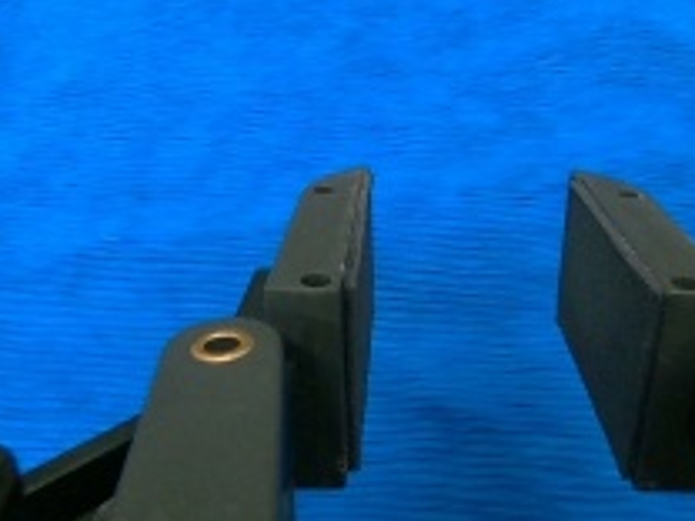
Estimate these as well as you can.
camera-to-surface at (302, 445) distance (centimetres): 8.2
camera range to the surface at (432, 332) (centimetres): 15.2
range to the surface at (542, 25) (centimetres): 19.4
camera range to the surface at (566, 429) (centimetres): 13.9
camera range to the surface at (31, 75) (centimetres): 19.7
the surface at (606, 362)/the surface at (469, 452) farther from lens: surface at (469, 452)
